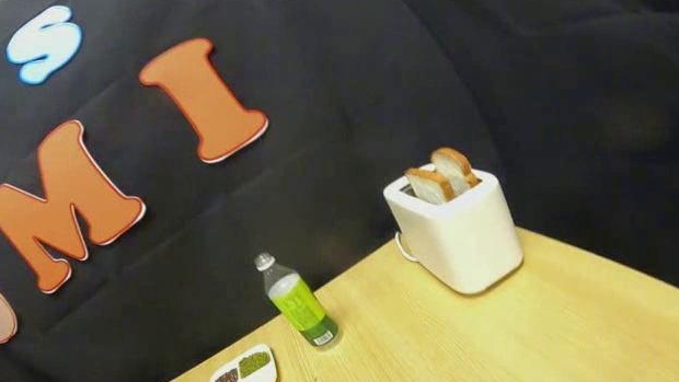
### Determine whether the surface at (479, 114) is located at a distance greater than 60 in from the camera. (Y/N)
N

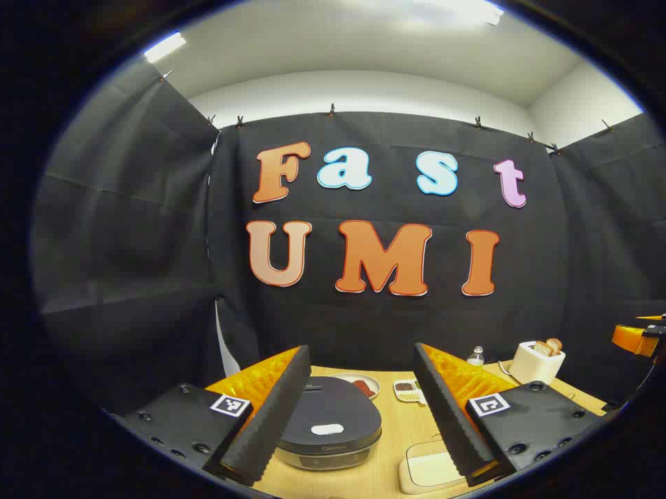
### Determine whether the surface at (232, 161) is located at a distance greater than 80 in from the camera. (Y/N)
N

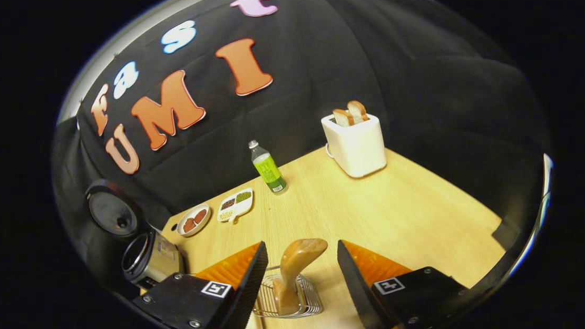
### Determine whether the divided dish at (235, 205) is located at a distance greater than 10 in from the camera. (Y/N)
Y

